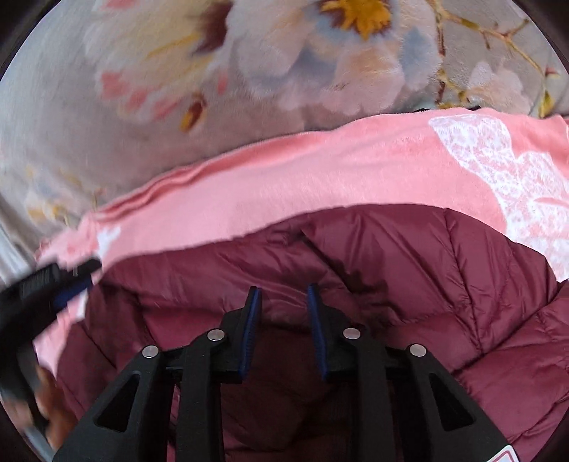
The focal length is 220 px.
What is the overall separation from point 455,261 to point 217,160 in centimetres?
26.2

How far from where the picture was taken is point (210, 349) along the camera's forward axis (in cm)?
6.6

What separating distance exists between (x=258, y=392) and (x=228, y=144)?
247 mm

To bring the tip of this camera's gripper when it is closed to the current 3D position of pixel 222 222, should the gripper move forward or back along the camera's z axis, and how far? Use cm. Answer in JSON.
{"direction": "forward", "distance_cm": 7.5}

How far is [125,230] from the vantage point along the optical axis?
29.4 cm

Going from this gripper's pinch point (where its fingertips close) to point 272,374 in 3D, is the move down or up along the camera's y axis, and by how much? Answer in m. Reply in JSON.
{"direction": "down", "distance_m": 0.031}

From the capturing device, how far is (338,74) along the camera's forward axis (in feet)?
0.55

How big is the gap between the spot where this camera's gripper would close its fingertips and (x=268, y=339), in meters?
0.03

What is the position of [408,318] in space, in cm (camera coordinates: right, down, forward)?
(5.9, 3.9, 9.0)

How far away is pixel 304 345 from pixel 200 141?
0.776 ft

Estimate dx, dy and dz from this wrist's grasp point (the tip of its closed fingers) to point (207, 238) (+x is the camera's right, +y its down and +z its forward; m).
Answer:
(-0.075, -0.036, 0.071)

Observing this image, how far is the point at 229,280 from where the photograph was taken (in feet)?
0.40

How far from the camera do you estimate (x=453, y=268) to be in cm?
9.0

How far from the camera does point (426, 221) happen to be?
0.346 ft

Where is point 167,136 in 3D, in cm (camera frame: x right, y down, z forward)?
(-13.7, -11.9, 20.9)

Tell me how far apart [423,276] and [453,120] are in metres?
0.21

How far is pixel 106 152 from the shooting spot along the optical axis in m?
0.21

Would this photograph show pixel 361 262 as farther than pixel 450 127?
No

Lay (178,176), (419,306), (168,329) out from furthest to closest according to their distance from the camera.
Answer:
(178,176)
(168,329)
(419,306)

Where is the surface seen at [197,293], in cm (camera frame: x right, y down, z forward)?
(-5.6, 3.4, 12.7)

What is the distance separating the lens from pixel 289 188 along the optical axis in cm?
19.6

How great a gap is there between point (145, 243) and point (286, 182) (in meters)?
0.20

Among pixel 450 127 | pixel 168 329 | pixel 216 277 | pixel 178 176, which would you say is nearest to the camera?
pixel 216 277

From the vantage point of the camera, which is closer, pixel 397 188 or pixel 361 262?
pixel 361 262

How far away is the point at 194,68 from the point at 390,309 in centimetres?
23.1

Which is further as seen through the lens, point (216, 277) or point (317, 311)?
point (216, 277)

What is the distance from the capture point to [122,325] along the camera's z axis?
147mm
